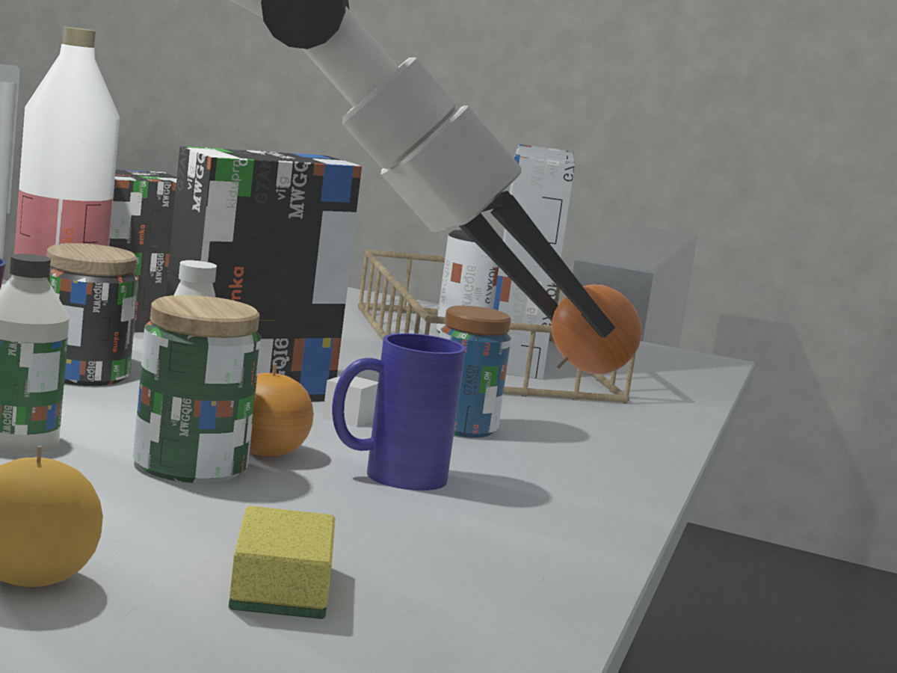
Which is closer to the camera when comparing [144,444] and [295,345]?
[144,444]

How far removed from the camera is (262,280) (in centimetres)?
137.9

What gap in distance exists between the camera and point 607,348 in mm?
1049

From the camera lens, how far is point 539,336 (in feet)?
5.399

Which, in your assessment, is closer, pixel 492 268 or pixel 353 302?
pixel 492 268

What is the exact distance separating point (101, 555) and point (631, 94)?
2.538 m

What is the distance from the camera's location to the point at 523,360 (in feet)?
5.421

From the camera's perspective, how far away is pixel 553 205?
5.304ft

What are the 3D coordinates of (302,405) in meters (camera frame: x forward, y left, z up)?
(1.239, 0.118, -0.056)

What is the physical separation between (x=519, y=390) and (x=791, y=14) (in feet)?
6.273

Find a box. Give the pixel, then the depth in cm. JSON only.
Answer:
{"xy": [273, 247], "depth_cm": 137.7}

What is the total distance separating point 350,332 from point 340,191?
383 millimetres

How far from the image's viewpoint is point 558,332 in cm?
106.4

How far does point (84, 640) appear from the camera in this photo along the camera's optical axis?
0.873 m

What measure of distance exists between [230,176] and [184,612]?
1.670ft

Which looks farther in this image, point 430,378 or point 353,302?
point 353,302

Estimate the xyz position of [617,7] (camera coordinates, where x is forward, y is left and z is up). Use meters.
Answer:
(3.350, -0.368, 0.718)

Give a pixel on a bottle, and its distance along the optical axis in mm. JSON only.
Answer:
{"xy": [31, 357], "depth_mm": 1168}

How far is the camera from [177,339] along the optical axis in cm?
114.1
